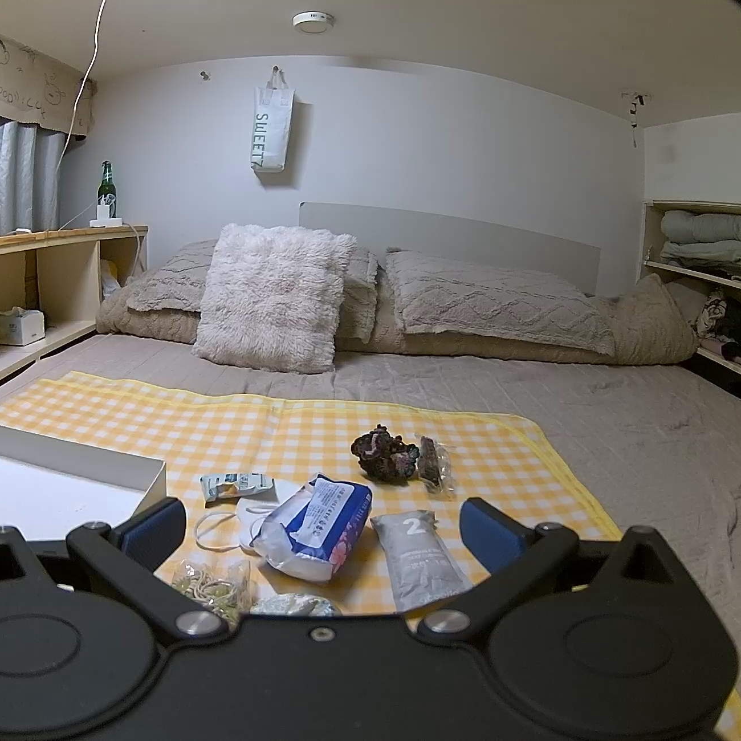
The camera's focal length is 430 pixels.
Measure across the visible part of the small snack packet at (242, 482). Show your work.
Real span ≈ 8.8 cm
Edges: (202, 490), (270, 477)
Apparent span = sqrt((270 - 202)^2 + (490 - 477)^2) = 69 px
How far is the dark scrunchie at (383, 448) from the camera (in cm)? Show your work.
Real span ≈ 9.5 cm
Edges: (355, 439), (414, 475)
Apparent span = sqrt((414 - 355)^2 + (475 - 439)^2) = 69 px
Distance from the camera = focal length * real span / apparent span = 430 * 9.5 / 69 = 59.2 cm
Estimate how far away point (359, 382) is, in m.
0.92
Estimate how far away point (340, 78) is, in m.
1.16
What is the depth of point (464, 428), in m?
0.72
